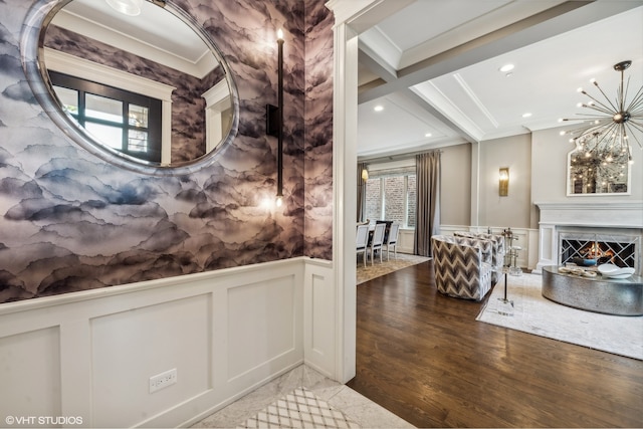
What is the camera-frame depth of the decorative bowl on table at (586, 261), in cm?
370.5
